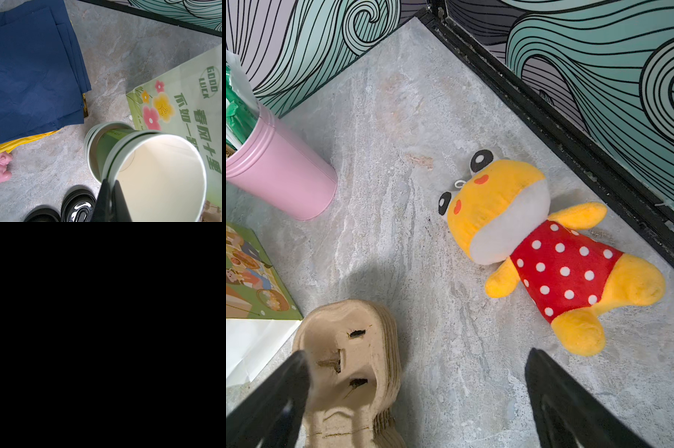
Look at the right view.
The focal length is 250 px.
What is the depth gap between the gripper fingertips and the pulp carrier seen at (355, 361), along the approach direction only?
12.5 centimeters
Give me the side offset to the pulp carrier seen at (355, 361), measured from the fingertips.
left by 6.6 centimeters
